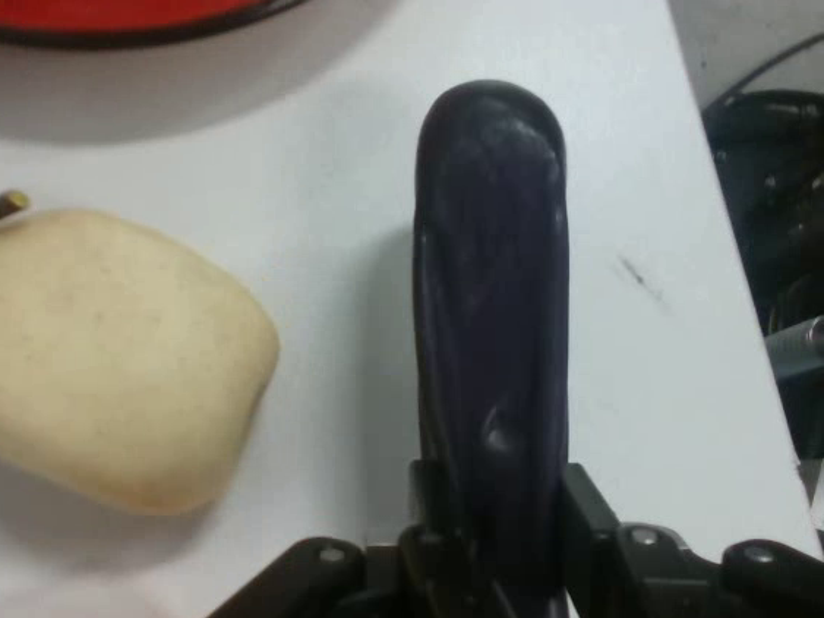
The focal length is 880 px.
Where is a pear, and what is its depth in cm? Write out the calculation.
Position in the image: (92, 381)
Edges: (36, 475), (133, 223)
Apparent size = sqrt((133 - 36)**2 + (475 - 223)**2) = 270 px
Actual size ~ 6.1 cm
Distance = focal length * actual size / apparent size = 880 * 6.1 / 270 = 19.9 cm
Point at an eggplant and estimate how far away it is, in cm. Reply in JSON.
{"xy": [491, 352], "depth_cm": 17.4}
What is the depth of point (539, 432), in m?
0.174
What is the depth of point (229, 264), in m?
0.258
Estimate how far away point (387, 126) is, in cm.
26.7
